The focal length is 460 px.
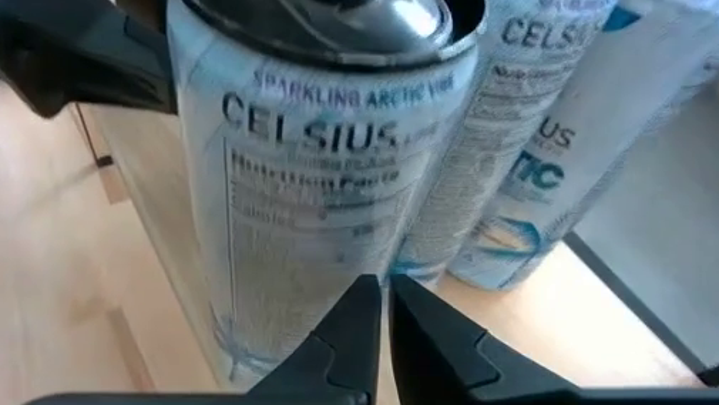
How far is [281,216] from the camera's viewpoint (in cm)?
9.3

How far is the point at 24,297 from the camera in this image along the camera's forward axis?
12.92 inches

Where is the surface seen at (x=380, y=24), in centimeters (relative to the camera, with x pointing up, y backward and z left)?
(2.8, -7.4, -0.3)

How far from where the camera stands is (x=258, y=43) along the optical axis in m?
0.070

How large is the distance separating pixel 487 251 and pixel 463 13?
0.474 feet

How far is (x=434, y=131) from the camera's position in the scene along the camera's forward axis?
3.33 inches

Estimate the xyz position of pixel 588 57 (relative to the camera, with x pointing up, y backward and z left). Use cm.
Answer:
(4.1, -13.4, -6.5)

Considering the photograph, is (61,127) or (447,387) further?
(61,127)

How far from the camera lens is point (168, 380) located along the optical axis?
31.2cm

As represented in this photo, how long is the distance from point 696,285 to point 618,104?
1.826 metres

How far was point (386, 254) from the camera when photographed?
114mm

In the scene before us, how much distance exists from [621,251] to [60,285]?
1720 millimetres

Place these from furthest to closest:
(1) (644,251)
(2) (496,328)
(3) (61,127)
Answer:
(1) (644,251) → (3) (61,127) → (2) (496,328)

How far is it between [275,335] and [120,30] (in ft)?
0.310

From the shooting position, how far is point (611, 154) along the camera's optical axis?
0.157 m

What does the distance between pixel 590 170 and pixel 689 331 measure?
1662 millimetres

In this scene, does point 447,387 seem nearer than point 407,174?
Yes

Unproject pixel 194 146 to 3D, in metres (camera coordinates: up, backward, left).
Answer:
(0.011, -0.090, 0.032)

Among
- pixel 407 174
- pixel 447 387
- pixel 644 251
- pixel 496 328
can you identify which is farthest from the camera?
pixel 644 251

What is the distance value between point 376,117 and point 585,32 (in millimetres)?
57

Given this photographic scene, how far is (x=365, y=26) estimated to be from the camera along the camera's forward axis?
0.073m

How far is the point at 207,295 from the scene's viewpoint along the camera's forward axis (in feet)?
0.663

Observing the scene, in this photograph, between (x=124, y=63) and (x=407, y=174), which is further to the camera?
(x=124, y=63)
